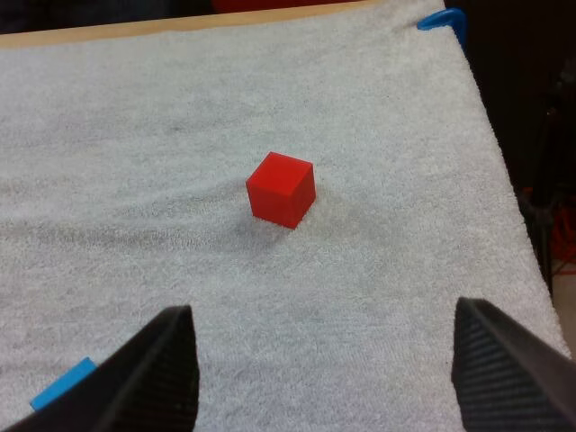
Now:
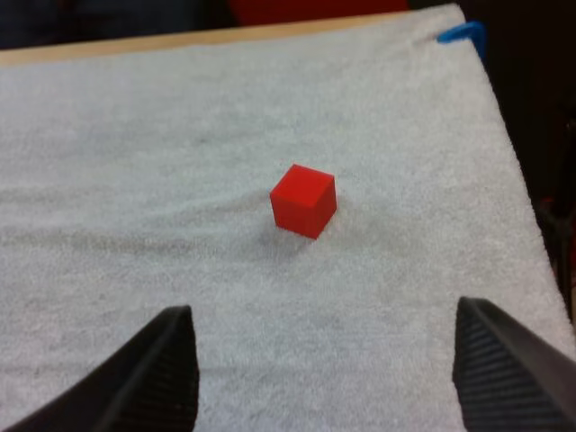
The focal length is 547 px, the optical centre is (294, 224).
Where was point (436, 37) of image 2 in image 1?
[416, 23]
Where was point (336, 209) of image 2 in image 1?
[315, 198]
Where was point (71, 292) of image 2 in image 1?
[37, 286]
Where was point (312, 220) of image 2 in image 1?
[290, 210]
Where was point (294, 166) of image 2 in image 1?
[271, 154]
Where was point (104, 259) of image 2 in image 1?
[72, 252]
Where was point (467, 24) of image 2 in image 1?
[447, 11]
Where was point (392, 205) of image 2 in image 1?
[373, 193]
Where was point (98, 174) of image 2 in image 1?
[66, 163]
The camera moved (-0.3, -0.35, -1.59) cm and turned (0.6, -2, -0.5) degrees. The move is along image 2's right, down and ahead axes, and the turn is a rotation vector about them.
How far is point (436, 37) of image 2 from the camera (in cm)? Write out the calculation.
In image 1: (416, 23)
Lens distortion: small
With the camera's turn undone = (416, 23) rotated by (-0.6, 2, 0.5) degrees = (437, 29)
Shift in y = 29 - 37 = -8 px, too small to triangulate
Depth ≈ 63.9 cm
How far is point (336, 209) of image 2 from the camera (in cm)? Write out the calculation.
In image 1: (315, 198)
Lens distortion: small
With the camera's turn undone = (315, 198) rotated by (-0.6, 2, 0.5) degrees = (334, 204)
Shift in y = 204 - 209 = -5 px, too small to triangulate
Depth ≈ 47.2 cm
